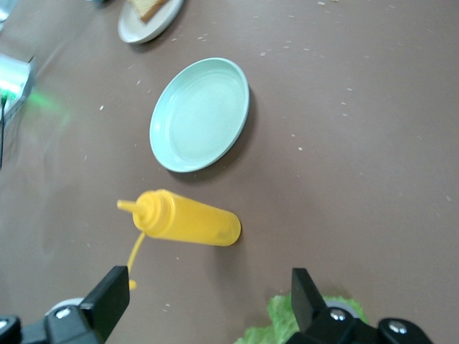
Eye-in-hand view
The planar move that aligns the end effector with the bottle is five centimetres left and one centimetre up.
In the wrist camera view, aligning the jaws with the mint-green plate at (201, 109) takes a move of four centimetres left and thirteen centimetres up.
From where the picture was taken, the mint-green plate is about forty-seven centimetres away.
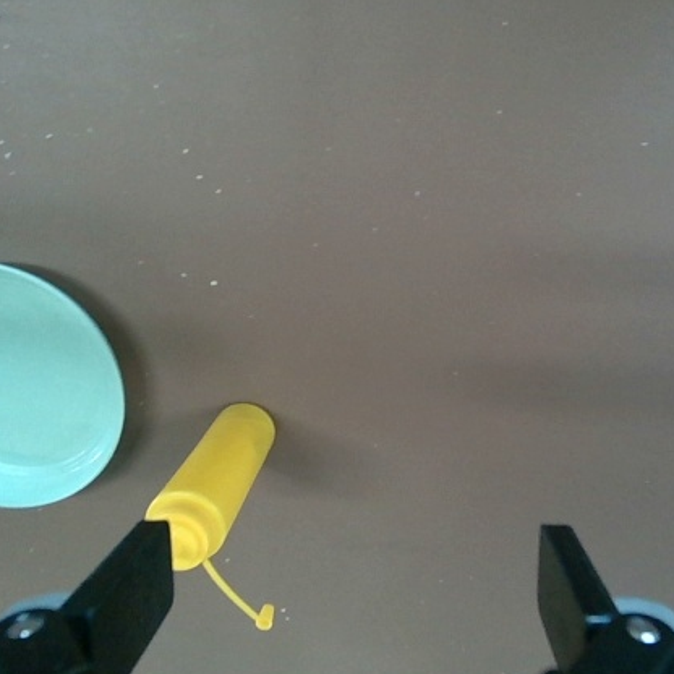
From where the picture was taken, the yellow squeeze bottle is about thirty-six centimetres away.
